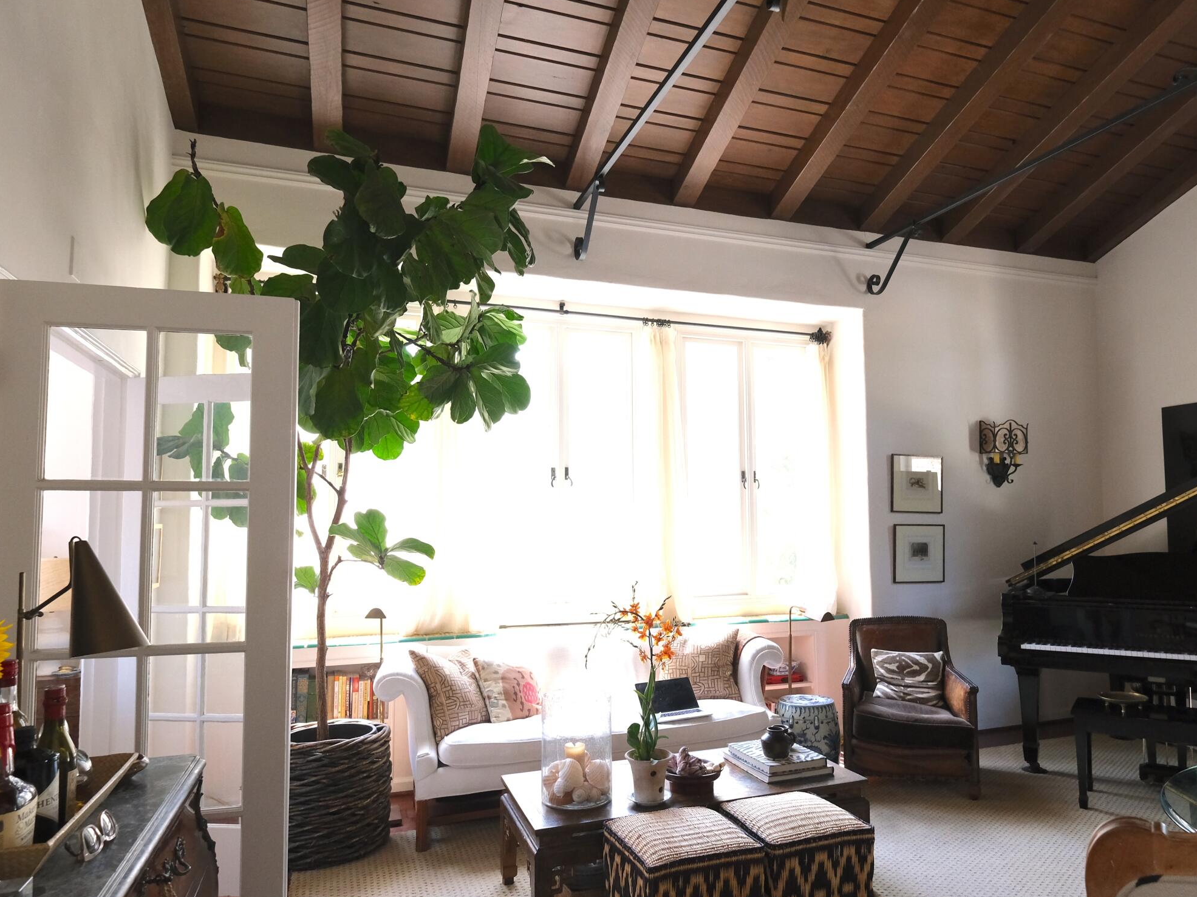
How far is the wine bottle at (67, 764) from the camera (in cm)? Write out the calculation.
Edges: (46, 690), (70, 819)
True size ~ 23.3 cm
Size in pixels = sqrt((70 - 46)**2 + (819 - 690)**2) = 131 px
Focal length ~ 760 px
Depth = focal length * true size / size in pixels = 760 * 23.3 / 131 = 135.2 cm
